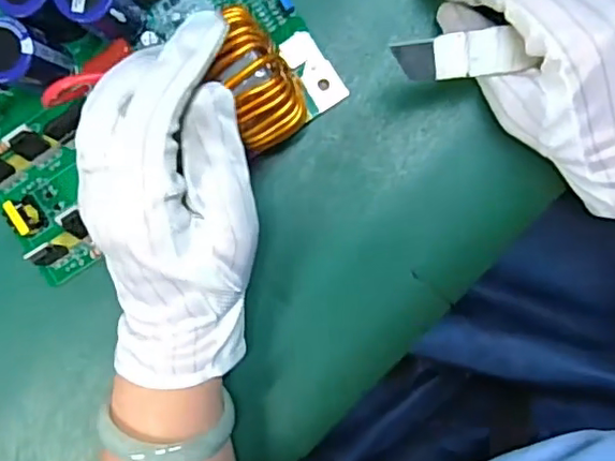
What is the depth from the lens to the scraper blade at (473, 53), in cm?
28.6
